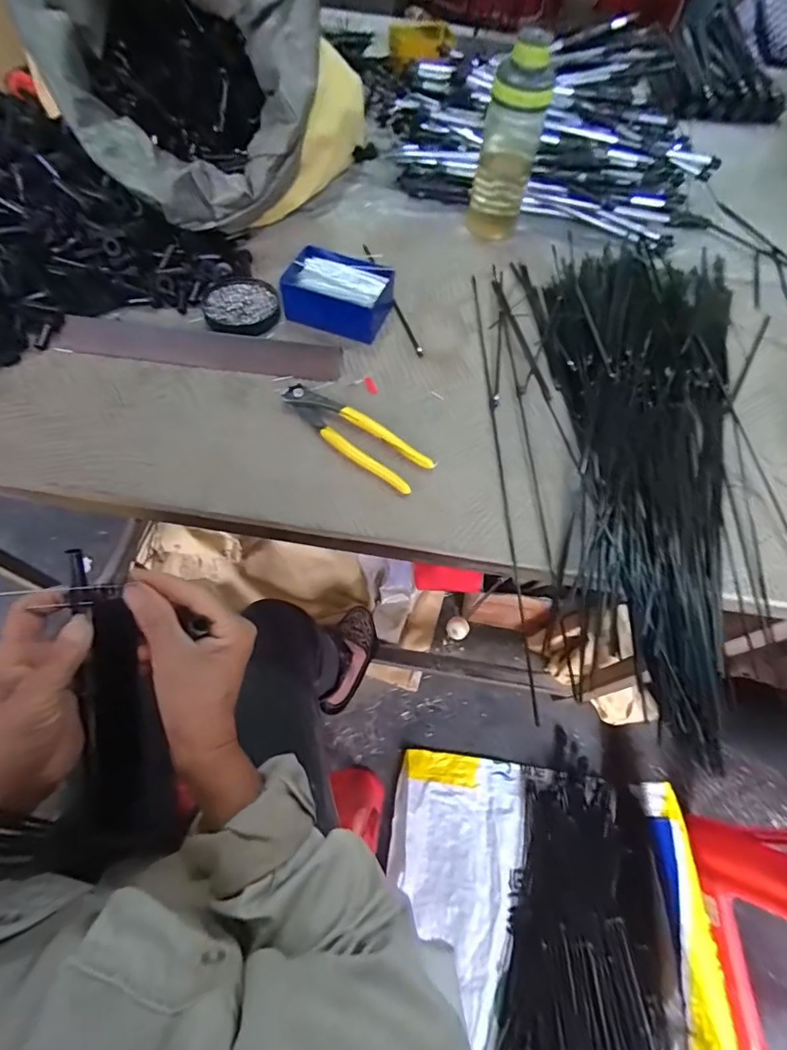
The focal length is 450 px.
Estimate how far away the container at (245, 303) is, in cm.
50.7
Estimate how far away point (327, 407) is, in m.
0.422
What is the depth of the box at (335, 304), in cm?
50.6
